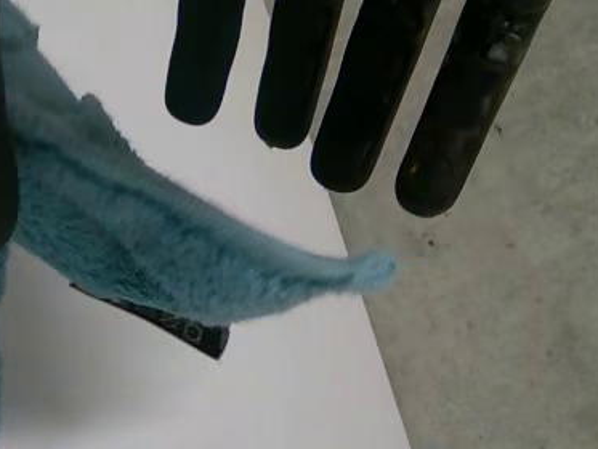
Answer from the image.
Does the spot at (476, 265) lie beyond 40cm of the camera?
Yep
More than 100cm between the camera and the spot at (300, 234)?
Nope
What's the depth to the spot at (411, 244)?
61.5cm
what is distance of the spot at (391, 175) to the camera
63.0cm
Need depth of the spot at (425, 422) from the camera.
59.2cm
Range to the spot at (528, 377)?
56.5cm
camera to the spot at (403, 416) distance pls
59.9cm
